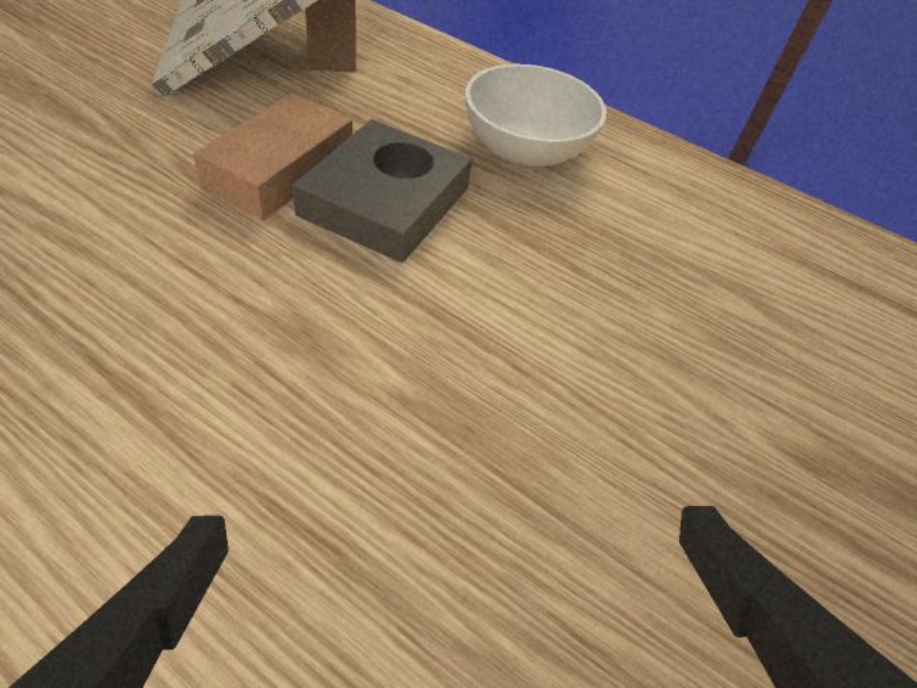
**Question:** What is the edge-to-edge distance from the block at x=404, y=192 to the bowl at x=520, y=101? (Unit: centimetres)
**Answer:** 2

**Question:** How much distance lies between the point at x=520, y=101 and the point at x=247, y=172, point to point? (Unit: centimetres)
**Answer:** 21

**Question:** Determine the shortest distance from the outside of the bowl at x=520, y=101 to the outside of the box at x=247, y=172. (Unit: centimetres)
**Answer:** 7

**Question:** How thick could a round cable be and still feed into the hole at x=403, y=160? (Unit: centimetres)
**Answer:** 4

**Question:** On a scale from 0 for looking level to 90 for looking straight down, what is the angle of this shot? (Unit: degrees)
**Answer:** 50

